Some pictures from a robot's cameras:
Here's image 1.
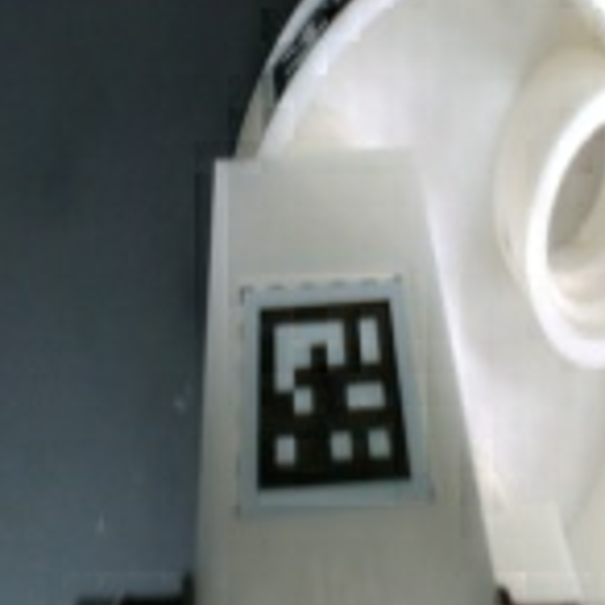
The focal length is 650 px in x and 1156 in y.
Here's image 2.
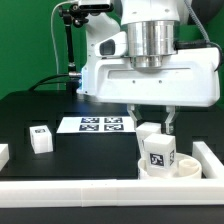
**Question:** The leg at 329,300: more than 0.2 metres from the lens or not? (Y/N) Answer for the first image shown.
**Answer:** N.

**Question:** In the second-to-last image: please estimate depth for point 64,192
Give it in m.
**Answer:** 0.147

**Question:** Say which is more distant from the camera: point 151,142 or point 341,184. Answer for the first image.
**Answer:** point 151,142

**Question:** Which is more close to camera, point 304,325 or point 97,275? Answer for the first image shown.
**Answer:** point 304,325

